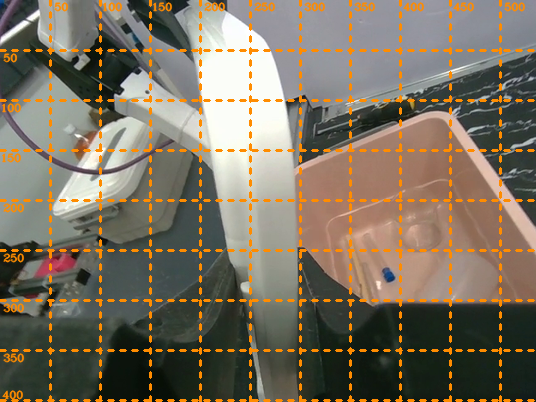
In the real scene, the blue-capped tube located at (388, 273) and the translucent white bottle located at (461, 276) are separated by 104 mm, point to point.
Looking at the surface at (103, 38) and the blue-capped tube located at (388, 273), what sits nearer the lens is the blue-capped tube located at (388, 273).
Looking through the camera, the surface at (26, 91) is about 2367 mm away.
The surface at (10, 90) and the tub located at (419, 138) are 2657 mm apart.
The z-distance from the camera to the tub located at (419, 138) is 443 mm.
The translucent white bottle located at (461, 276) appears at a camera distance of 380 mm.
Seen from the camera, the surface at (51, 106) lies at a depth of 2474 mm.
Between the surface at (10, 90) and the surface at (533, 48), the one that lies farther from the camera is the surface at (10, 90).
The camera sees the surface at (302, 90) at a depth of 852 mm.
